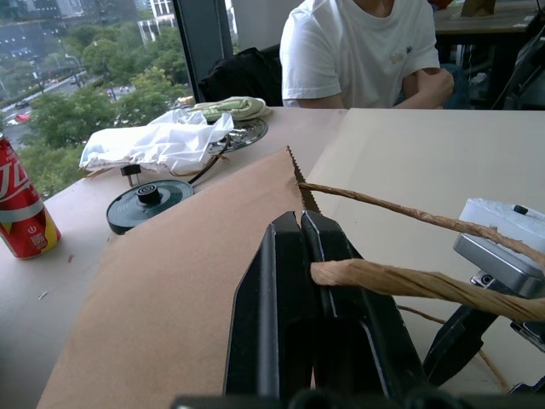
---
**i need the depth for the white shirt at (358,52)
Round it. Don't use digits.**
Eighty-four centimetres.

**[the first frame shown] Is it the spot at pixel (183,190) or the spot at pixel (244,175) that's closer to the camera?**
The spot at pixel (244,175).

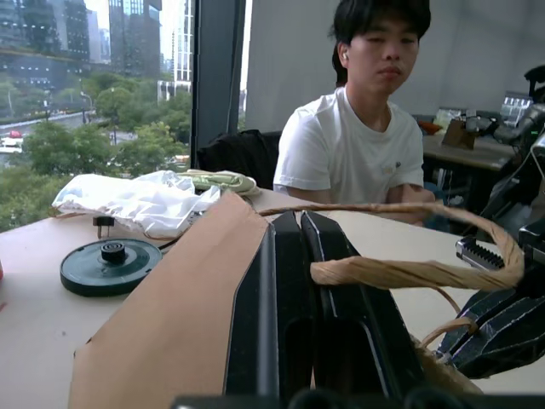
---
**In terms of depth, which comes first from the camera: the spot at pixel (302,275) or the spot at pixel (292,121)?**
The spot at pixel (302,275).

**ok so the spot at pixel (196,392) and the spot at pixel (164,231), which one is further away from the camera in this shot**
The spot at pixel (164,231).

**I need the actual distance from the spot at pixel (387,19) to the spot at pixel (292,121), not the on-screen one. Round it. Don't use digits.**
Thirty-two centimetres.

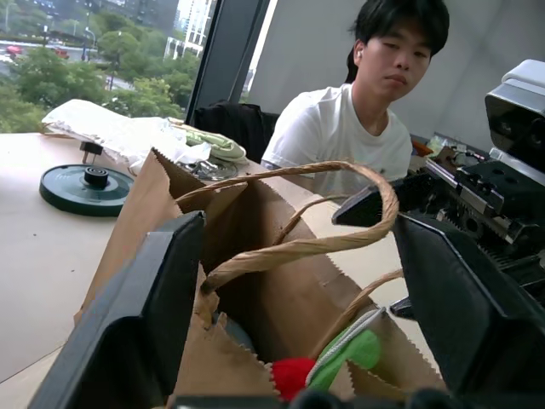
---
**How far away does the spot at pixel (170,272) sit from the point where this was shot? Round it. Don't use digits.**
Seven centimetres.

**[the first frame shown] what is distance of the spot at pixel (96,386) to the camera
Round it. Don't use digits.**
Twelve centimetres.

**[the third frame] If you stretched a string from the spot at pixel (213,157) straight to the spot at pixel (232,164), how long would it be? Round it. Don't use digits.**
Five centimetres.

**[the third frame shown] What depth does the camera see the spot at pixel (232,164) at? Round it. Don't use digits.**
Seventy-four centimetres.

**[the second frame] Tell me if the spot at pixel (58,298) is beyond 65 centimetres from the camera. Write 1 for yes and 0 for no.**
0

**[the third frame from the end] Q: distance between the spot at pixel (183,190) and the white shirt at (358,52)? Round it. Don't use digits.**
Sixty-three centimetres.

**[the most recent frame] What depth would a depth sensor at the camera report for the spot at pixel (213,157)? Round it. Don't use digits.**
Seventy-one centimetres.

